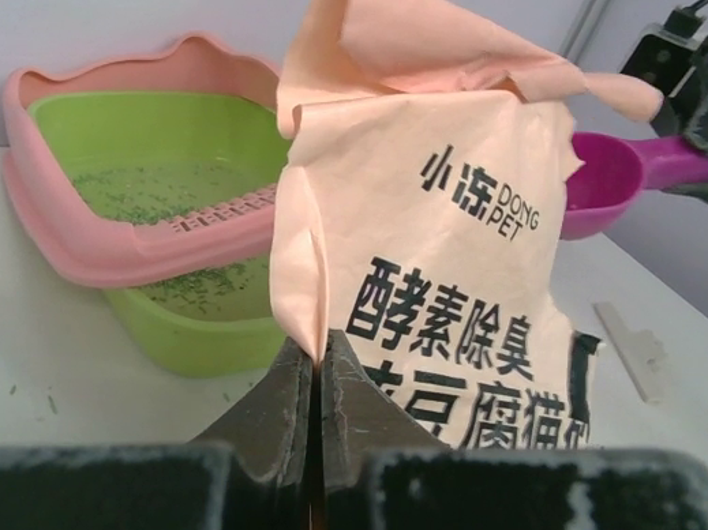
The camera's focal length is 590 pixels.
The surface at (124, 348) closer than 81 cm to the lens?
Yep
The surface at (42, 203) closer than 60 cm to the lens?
Yep
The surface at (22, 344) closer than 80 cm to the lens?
Yep
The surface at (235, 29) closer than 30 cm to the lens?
Nope
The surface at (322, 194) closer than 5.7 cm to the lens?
Nope
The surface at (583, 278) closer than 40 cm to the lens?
Nope
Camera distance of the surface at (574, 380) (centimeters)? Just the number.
23.1
